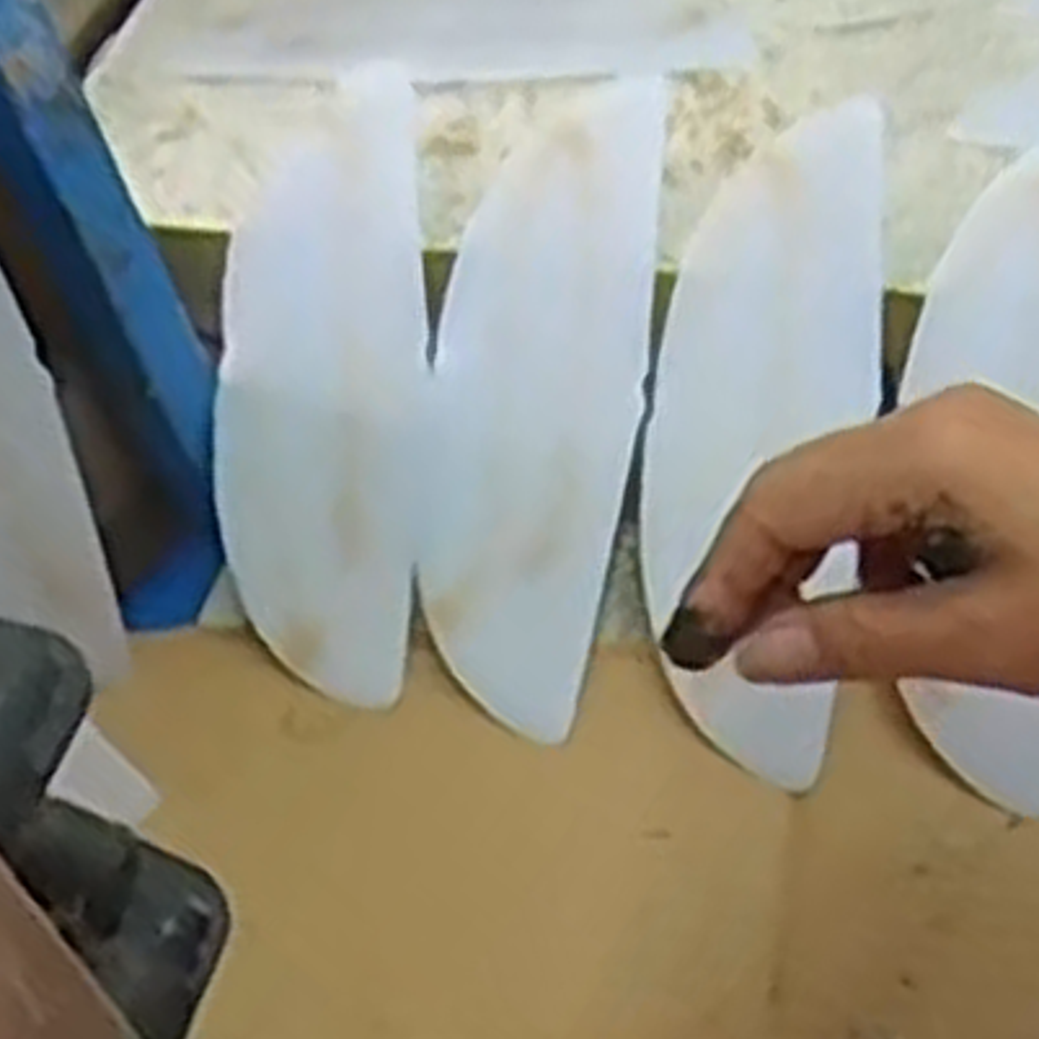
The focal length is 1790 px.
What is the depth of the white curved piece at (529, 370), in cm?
59.3
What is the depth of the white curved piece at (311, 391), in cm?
60.9
